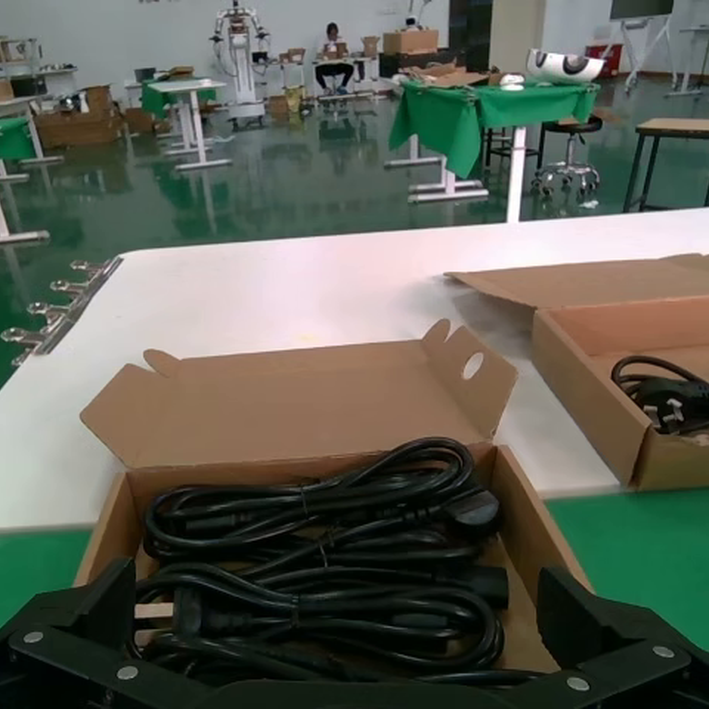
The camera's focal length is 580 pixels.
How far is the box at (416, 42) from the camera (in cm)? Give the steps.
True size ~ 47.8 cm
Edges: (383, 42), (437, 42)
Size in the image = 437 - 383 = 54 px
Distance from the camera = focal length * true size / size in the image = 580 * 47.8 / 54 = 513.4 cm
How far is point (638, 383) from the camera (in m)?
0.442
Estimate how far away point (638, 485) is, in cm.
35.3
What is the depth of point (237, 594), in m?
0.287
